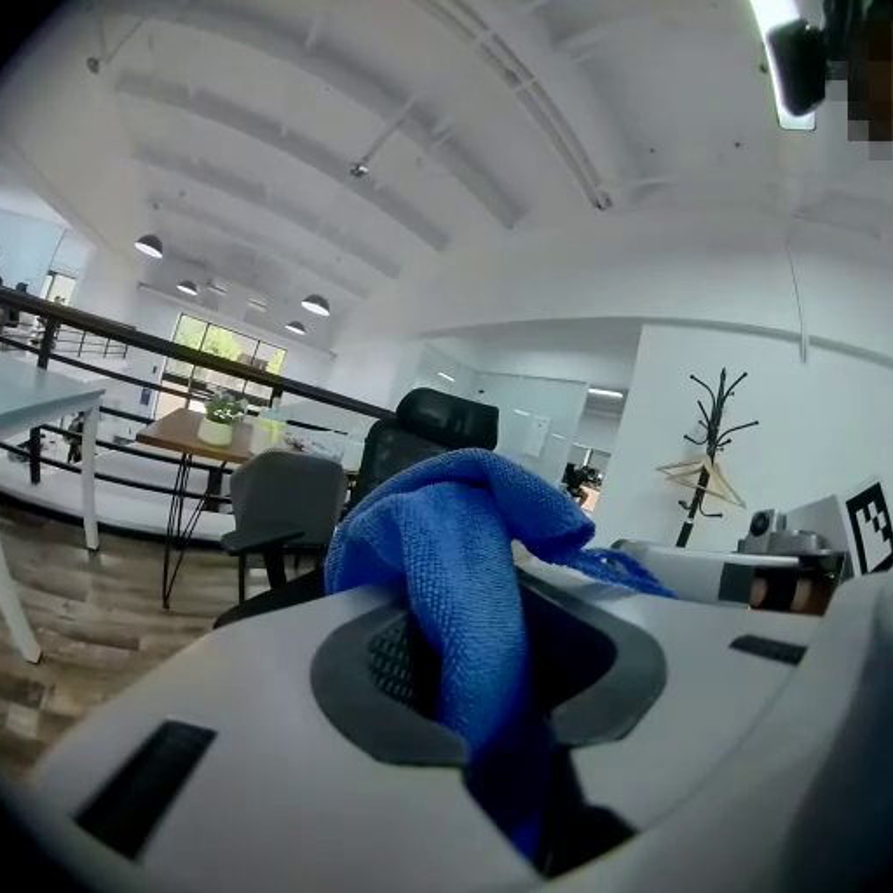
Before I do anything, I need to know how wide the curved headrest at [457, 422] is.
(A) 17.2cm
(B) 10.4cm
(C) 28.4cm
A

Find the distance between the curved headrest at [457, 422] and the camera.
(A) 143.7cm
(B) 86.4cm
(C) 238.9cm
B

